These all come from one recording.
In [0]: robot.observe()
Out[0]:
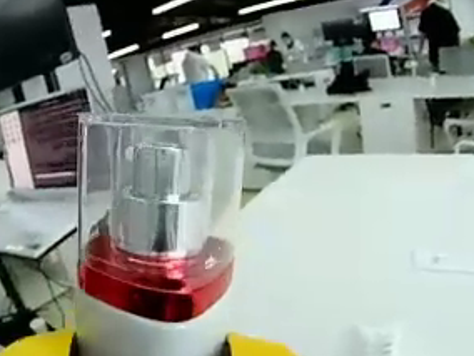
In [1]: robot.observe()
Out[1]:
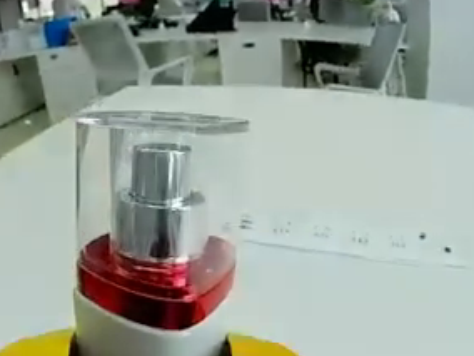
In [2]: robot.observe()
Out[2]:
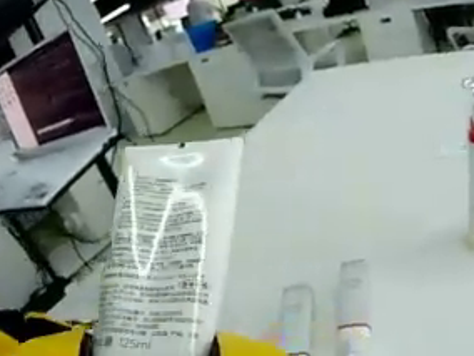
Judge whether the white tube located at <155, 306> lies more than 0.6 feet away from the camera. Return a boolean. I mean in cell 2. False
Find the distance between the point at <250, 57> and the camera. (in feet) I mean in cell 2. 6.9
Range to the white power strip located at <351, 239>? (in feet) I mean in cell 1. 1.2
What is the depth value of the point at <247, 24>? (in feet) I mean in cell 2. 6.1
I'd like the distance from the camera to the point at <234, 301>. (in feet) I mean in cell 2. 1.2
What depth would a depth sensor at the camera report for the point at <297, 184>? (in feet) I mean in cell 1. 1.5
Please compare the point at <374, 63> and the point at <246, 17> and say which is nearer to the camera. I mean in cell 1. point at <374, 63>
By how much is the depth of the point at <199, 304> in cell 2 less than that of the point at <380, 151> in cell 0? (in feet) 7.3
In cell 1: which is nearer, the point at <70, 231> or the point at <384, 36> point at <70, 231>
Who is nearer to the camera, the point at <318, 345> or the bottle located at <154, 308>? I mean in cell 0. bottle located at <154, 308>
